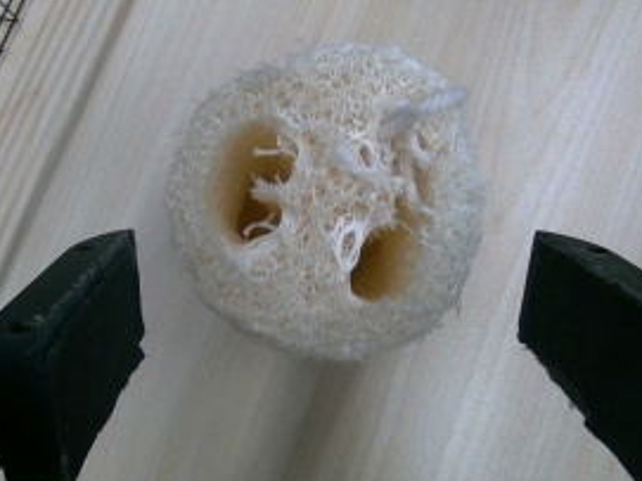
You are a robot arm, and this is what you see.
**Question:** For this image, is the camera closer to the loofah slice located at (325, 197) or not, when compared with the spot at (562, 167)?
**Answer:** yes

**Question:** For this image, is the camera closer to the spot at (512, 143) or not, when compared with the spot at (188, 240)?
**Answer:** no

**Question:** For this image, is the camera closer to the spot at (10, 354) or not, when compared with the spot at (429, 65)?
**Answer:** yes

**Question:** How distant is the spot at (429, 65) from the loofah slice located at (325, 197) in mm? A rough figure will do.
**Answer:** 106 mm

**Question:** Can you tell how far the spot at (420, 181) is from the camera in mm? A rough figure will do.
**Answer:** 95 mm

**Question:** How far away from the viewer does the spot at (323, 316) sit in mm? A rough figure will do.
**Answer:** 98 mm

